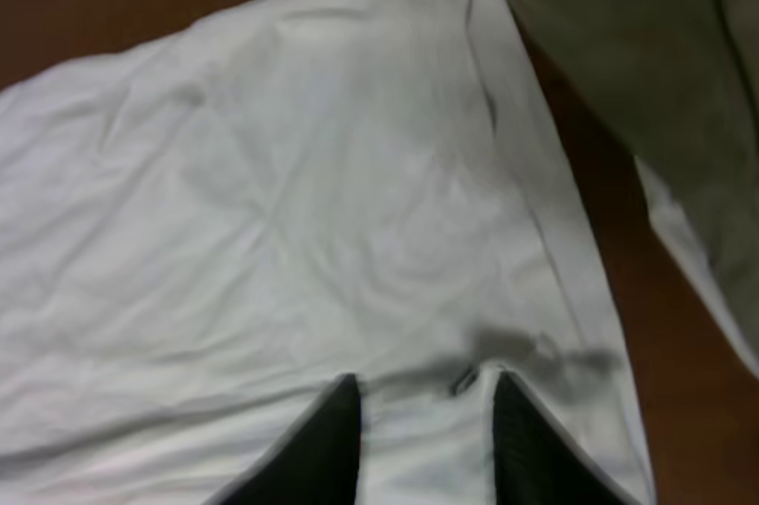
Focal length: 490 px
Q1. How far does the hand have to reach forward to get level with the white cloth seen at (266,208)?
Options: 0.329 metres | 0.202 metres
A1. 0.202 metres

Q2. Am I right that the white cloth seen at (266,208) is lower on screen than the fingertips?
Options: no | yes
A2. no

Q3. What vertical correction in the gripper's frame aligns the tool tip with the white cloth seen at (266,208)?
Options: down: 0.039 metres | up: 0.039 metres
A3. down: 0.039 metres

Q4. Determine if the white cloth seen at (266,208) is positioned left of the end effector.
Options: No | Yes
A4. Yes

